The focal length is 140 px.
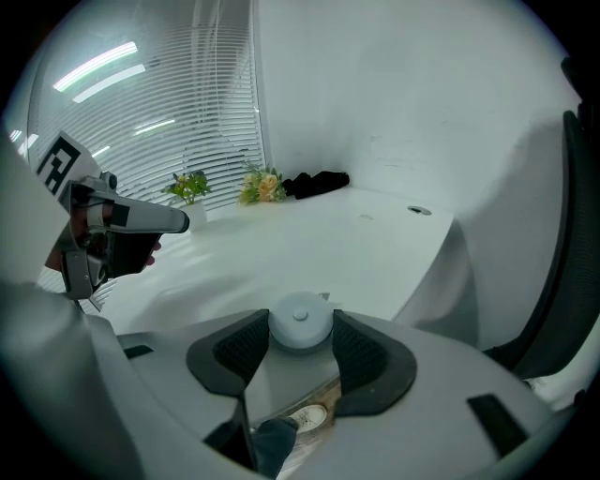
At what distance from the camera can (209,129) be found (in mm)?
399

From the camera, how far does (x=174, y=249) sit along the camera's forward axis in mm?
247

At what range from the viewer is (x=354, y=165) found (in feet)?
1.745

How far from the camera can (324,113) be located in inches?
20.59

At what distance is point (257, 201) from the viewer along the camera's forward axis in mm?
500

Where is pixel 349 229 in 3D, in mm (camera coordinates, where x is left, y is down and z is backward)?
(-89, -24, -252)

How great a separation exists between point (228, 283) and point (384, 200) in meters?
0.459

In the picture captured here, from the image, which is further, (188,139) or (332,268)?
(188,139)

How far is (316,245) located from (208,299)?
16.2 cm

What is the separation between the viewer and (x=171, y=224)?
0.115 metres

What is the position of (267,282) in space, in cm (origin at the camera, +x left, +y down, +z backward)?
(3.8, 4.6, -15.8)

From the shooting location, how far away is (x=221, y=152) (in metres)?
0.462

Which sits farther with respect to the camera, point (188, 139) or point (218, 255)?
point (188, 139)

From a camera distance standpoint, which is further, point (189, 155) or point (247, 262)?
point (189, 155)

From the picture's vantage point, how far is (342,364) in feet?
0.239

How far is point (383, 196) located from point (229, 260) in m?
0.494

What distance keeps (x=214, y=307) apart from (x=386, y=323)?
0.155 m

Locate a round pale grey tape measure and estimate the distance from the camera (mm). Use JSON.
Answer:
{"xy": [301, 331], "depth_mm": 88}
